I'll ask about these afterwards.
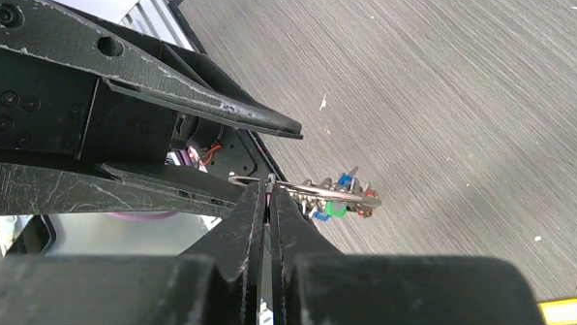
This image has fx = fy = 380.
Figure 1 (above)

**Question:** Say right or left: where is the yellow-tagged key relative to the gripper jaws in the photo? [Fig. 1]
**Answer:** right

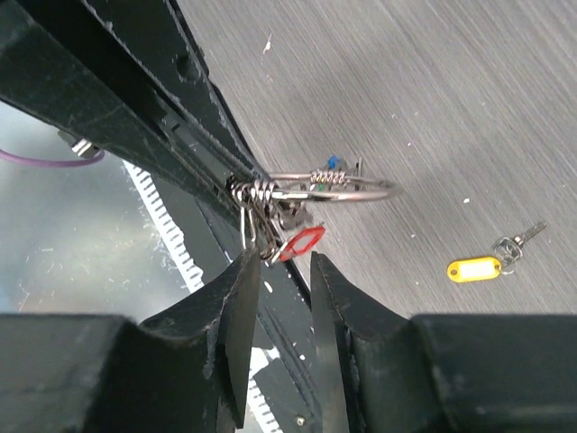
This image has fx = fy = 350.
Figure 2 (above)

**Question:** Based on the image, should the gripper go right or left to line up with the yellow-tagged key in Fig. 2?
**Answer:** right

